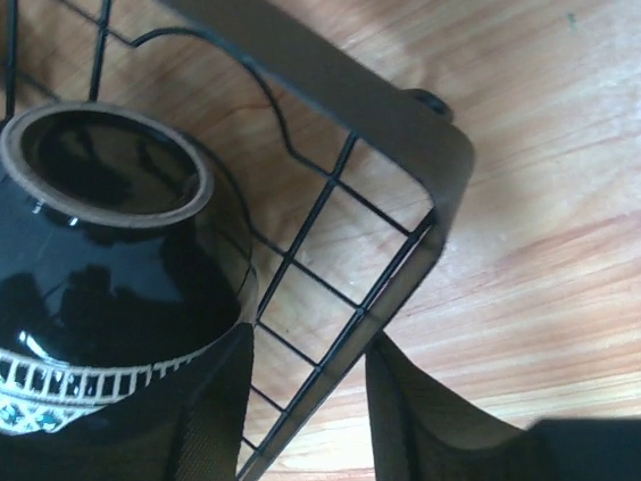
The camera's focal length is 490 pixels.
The separation between the fingertips and the black patterned bowl at pixel (x=61, y=273) measures 69 millimeters.
